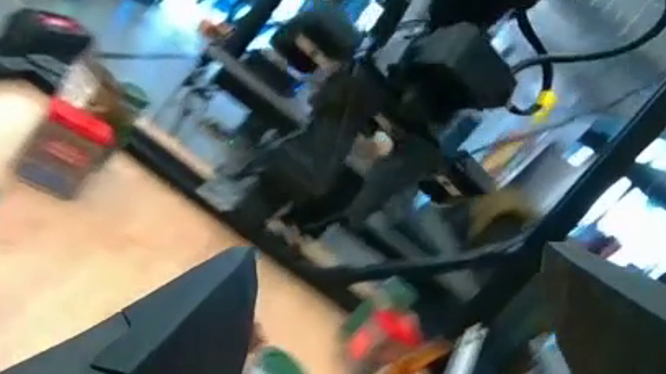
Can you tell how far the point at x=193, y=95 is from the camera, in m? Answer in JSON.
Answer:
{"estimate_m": 1.202}
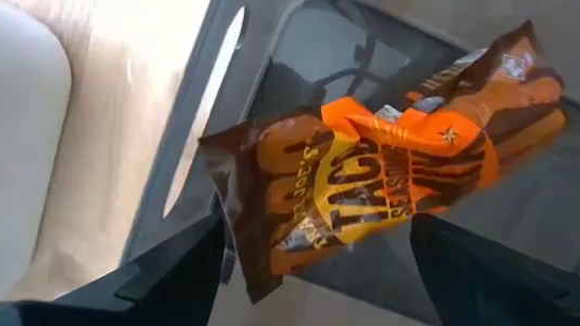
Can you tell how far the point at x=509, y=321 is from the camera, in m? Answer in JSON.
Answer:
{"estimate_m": 0.066}
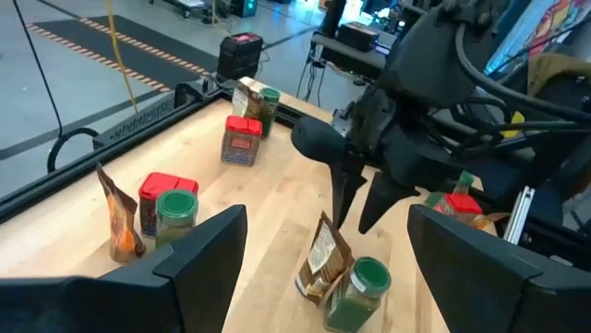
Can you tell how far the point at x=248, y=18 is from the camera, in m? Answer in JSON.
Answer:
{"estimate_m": 5.066}
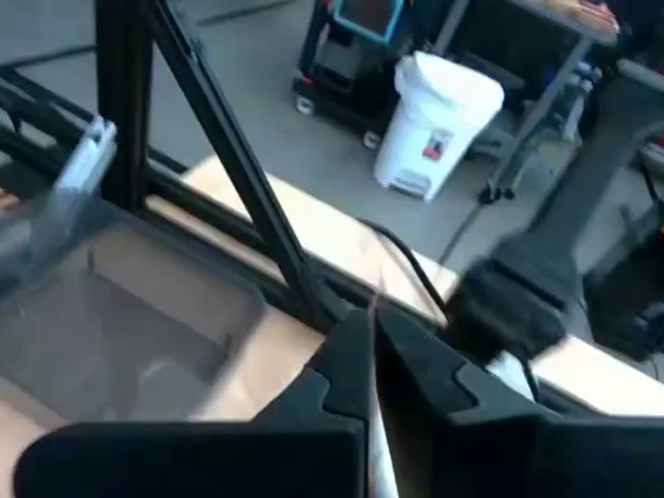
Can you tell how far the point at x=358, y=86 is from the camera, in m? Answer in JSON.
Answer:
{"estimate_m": 2.434}
